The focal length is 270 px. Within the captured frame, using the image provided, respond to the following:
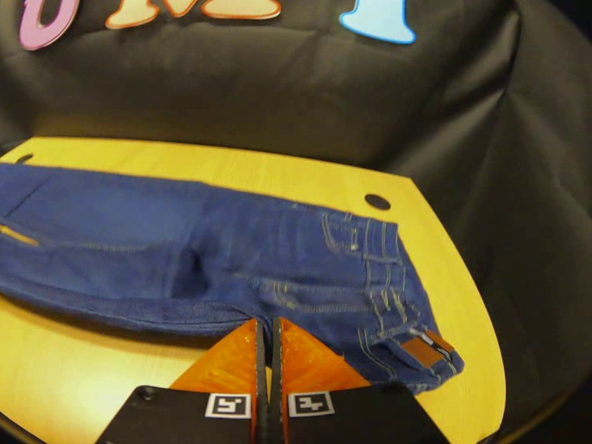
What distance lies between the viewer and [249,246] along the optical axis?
1.047ft

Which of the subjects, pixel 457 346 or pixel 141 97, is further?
pixel 141 97

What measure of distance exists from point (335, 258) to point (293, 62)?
0.443m

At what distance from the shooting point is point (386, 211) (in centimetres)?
48.6

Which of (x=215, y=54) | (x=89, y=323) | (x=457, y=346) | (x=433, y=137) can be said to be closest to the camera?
(x=89, y=323)

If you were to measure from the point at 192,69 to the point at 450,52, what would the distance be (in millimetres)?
643

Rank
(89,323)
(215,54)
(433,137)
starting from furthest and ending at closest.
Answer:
(433,137)
(215,54)
(89,323)

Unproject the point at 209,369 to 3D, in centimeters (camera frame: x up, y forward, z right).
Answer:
(-6.9, 8.7, -3.3)

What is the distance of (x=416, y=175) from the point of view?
27.28 inches

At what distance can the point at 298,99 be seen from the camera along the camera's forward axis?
510 millimetres

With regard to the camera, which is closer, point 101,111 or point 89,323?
point 89,323

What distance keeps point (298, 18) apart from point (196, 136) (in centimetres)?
38.9

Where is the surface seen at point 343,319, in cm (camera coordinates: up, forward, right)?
(-11.4, 25.0, 5.1)

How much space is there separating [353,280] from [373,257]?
0.061 meters

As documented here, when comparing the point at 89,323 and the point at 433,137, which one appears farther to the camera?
the point at 433,137

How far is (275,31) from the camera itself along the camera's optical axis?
392 mm

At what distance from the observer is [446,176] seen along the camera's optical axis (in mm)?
701

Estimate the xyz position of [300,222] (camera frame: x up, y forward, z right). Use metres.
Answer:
(-0.001, 0.376, 0.007)

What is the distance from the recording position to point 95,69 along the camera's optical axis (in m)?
0.359

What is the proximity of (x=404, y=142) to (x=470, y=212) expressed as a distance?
0.397 meters

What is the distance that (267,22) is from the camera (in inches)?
14.71

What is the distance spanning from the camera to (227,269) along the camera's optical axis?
0.280 meters

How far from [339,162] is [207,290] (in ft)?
1.661
